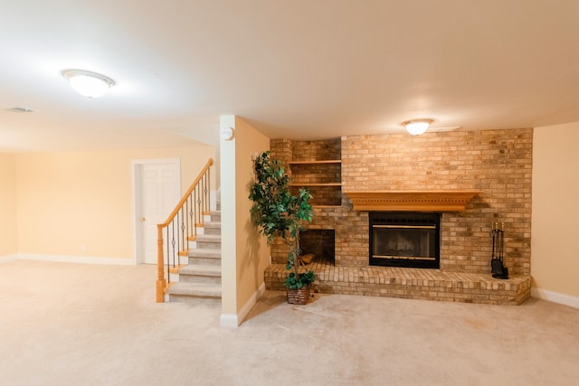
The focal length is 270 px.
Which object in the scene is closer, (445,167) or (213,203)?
(445,167)

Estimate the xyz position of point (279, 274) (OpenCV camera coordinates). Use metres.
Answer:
(-0.15, 1.18, 3.90)

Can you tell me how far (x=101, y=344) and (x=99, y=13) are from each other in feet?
9.29

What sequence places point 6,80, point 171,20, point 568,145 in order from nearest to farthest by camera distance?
point 171,20 < point 6,80 < point 568,145

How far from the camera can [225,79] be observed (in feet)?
6.37

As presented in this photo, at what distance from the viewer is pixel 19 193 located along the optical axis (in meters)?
5.83

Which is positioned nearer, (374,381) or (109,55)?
(109,55)

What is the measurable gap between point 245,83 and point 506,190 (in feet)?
12.6

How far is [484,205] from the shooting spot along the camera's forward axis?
3795 mm

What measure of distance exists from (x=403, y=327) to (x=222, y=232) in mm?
2192

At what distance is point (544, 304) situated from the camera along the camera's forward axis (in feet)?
11.2

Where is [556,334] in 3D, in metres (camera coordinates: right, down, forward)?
(2.70, 1.44, 2.71)

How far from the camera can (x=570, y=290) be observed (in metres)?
3.38

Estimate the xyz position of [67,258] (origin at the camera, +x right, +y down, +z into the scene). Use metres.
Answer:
(-4.64, 1.38, 5.60)

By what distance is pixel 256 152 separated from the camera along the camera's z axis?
361 centimetres

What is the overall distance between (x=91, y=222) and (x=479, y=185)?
699 centimetres

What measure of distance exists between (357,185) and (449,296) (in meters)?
1.90

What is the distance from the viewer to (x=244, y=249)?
3199mm

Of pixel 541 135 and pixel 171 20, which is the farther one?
pixel 541 135

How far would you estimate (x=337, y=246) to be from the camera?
4195mm

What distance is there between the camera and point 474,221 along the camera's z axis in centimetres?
382

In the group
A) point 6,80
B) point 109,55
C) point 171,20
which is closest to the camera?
point 171,20

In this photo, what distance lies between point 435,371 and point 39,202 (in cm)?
754
